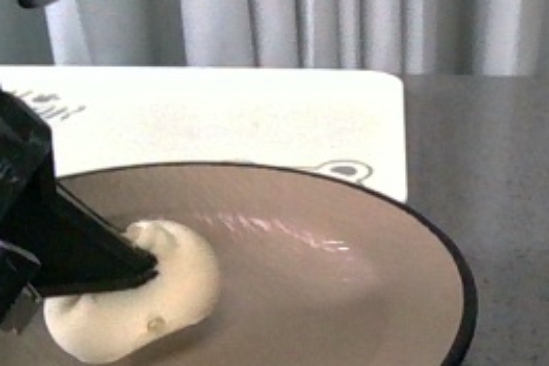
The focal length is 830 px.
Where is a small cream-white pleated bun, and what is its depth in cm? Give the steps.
Pixel: (98, 329)
Edges: (48, 331), (210, 250)
Size in pixels = √((210 − 48)² + (331 − 250)²) = 181 px
True size ≈ 6.2 cm
Depth = focal length × true size ÷ size in pixels = 830 × 6.2 ÷ 181 = 28.4 cm
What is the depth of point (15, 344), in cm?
30.0
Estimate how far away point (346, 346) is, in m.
0.30
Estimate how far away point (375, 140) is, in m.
0.55
